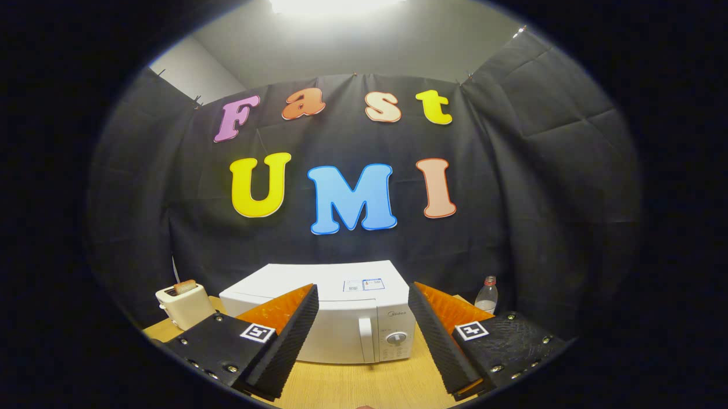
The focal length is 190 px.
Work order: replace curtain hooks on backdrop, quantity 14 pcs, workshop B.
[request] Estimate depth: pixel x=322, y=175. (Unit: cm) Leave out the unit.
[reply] 77
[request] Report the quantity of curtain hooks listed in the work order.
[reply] The work order lists 14 pcs of curtain hooks.
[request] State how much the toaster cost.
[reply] Can't tell from the photo.
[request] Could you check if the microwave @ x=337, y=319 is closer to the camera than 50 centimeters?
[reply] yes
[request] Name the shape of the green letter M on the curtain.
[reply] The letter M is blue, not green.
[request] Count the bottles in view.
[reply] There is one bottle in view.
